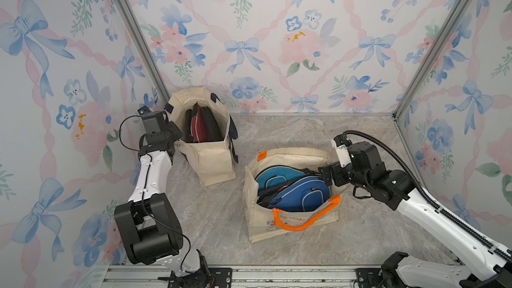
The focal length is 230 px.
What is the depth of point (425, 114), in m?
1.051
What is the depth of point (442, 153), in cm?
94.0
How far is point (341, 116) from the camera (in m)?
1.234
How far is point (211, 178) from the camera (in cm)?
98.2
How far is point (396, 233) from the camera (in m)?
0.856
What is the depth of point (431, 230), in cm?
48.3
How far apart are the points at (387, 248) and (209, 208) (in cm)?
66.9
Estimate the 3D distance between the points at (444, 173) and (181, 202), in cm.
105.9
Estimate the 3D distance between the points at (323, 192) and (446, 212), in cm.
37.4
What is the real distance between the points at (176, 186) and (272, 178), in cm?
43.3
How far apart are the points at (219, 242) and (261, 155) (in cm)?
35.1
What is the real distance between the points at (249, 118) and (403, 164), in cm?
85.9
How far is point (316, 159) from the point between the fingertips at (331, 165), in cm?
5.7
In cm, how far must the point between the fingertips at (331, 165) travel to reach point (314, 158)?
6.4
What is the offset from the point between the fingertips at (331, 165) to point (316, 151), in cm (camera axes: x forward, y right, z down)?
2.7, -4.7, -4.5
